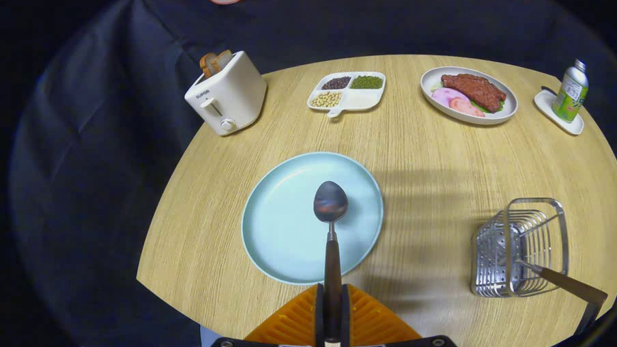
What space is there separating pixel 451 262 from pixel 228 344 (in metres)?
0.257

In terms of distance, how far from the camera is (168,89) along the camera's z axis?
0.768m

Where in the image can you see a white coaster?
[547,104]

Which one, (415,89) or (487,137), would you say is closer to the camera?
(487,137)

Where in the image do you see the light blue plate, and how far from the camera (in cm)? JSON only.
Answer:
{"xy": [274, 214], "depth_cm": 33.8}

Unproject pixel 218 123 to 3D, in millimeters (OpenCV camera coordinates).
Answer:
(-226, -144, 514)

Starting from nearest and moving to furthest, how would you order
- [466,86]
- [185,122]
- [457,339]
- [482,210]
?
[457,339]
[482,210]
[466,86]
[185,122]

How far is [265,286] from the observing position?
0.277 m

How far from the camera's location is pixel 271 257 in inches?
11.53

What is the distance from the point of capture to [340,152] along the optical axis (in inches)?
14.91

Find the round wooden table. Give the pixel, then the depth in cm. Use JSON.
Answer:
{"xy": [437, 160], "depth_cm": 29.7}

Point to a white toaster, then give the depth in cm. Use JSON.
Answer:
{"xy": [226, 95], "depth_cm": 45.5}

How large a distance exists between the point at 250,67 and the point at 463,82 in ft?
1.741

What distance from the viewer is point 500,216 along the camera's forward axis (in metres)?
0.149

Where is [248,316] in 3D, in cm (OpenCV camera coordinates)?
(-9.7, 23.3, 25.4)

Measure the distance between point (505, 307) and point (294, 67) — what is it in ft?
2.889

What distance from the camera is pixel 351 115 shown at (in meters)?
0.431

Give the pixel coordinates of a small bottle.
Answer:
(572,91)

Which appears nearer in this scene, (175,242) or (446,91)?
(446,91)

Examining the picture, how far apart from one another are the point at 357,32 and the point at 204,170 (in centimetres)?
62.9

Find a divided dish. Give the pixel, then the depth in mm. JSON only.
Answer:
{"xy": [347, 91], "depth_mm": 465}

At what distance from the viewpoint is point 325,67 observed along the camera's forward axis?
628 mm

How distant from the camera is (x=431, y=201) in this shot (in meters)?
0.264
